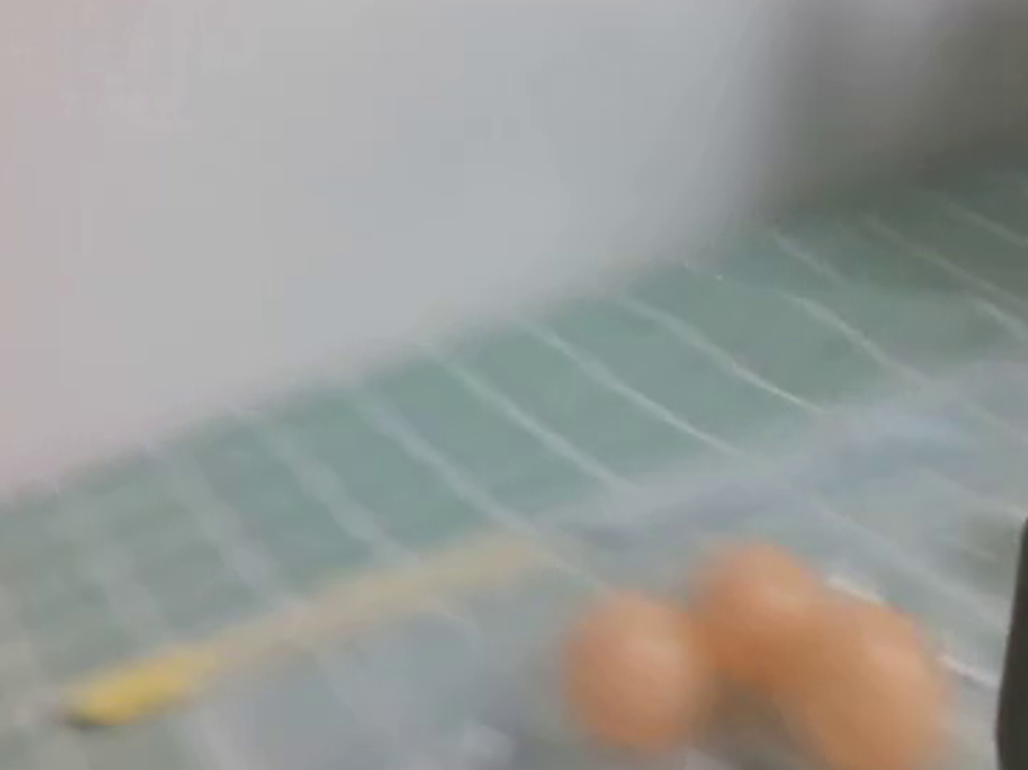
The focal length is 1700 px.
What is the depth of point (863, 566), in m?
0.56
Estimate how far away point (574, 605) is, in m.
0.57
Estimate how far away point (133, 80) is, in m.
0.69
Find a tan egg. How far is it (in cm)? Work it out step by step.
Location: (636, 658)
Edge pixels: (638, 597), (638, 748)
Span in pixels = 748 - 597 = 151 px
Real span ≈ 4.3 cm
Depth = focal length * real span / span in pixels = 1700 * 4.3 / 151 = 48.4 cm
